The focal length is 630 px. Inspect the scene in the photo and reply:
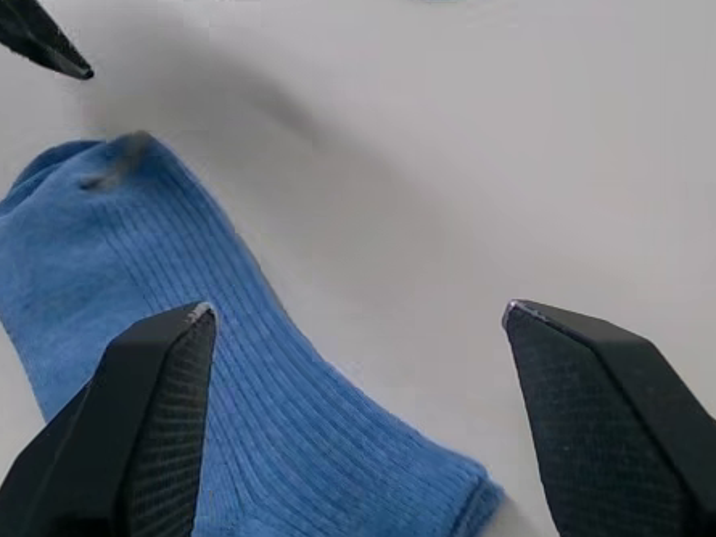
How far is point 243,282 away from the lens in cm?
19.0

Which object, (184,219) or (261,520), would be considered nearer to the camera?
(261,520)

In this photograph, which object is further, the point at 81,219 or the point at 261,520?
the point at 81,219

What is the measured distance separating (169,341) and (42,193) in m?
0.157

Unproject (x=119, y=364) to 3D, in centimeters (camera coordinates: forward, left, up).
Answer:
(7.3, 2.8, -1.1)

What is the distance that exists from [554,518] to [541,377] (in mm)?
19

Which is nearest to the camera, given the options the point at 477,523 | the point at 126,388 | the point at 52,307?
the point at 126,388

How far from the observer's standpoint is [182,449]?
0.255 ft

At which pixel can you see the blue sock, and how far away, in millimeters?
(250, 422), 158 millimeters

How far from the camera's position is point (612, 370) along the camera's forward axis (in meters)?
0.073

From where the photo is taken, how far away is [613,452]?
0.071m

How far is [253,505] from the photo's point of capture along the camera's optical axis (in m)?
0.145

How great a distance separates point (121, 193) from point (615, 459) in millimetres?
181

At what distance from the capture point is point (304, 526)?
5.49 inches

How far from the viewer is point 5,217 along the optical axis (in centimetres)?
20.7

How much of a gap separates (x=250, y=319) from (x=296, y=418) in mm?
37

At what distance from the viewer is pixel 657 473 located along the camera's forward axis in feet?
0.211

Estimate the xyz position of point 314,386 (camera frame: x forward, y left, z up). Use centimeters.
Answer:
(16.2, 1.1, -3.0)
